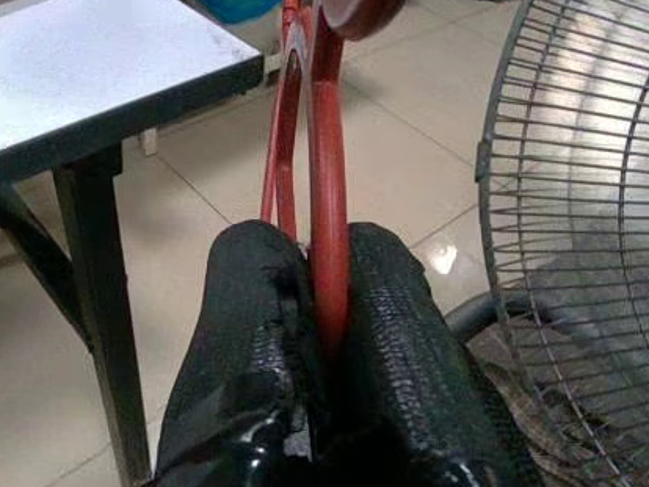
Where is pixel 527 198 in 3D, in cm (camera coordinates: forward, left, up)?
(34.1, -10.5, 2.4)

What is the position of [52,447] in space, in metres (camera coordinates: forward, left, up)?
(0.871, 0.380, -0.284)

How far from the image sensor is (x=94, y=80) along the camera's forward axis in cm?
26.0

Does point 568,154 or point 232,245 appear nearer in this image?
point 232,245

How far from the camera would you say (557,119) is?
1.072ft

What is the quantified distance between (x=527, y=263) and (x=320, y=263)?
30.9cm

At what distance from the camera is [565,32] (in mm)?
322

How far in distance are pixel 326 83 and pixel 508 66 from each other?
287mm

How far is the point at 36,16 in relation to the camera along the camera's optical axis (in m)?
0.285

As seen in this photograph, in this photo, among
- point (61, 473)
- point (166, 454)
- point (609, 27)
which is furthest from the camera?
point (61, 473)

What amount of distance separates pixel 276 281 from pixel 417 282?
0.017m

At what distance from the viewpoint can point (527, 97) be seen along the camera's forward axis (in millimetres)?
343

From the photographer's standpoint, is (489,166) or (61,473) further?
(61,473)

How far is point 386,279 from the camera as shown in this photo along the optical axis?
0.246 ft

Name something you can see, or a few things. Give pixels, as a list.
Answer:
- red hanger [323,158]

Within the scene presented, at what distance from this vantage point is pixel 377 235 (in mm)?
83

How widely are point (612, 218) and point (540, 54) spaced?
3.47 inches

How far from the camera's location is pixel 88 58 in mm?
269
